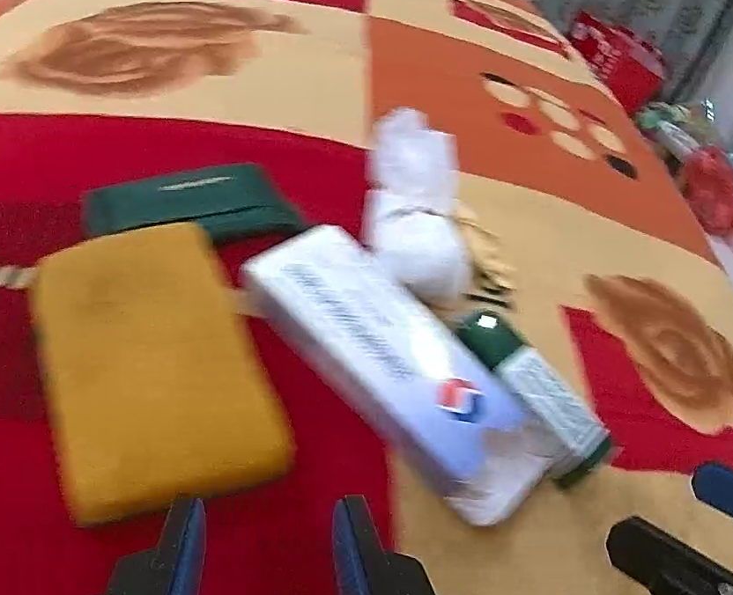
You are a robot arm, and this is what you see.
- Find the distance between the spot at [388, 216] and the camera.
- 9.2 inches
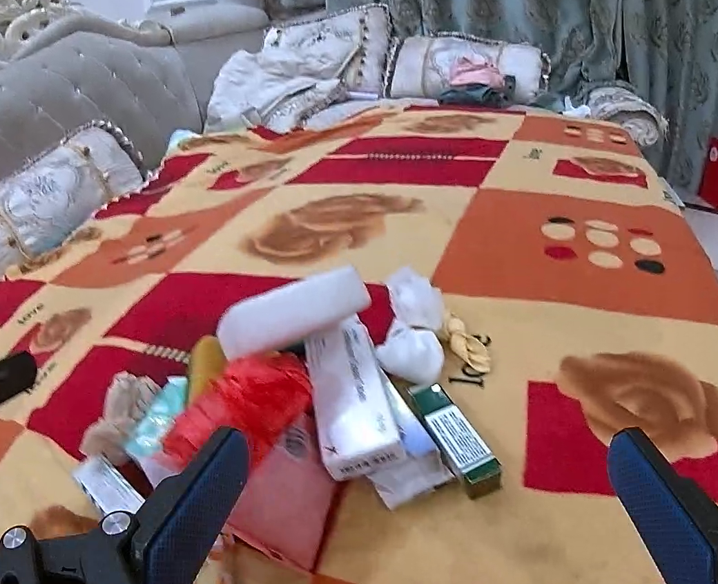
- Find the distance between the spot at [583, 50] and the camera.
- 57.0 inches
